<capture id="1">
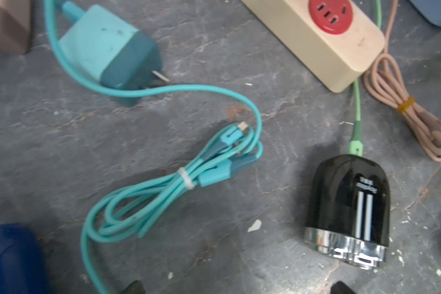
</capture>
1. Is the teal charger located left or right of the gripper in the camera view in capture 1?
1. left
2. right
1
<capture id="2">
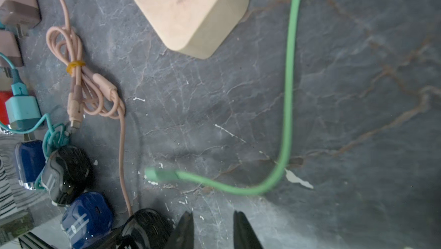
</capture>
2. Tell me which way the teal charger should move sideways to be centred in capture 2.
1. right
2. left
1
